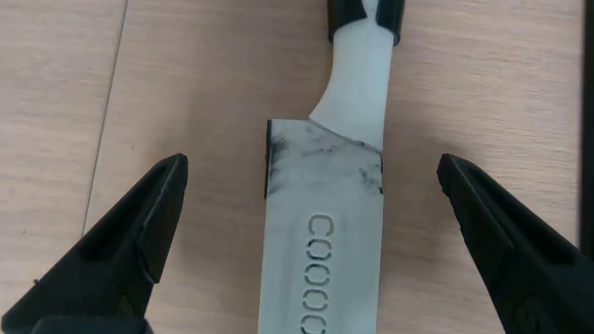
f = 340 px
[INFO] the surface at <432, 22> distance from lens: 0.152 metres
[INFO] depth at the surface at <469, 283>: 0.133 metres
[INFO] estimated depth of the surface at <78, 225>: 0.136 metres
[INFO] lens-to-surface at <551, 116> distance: 0.145 metres
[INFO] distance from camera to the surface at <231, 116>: 0.144 metres
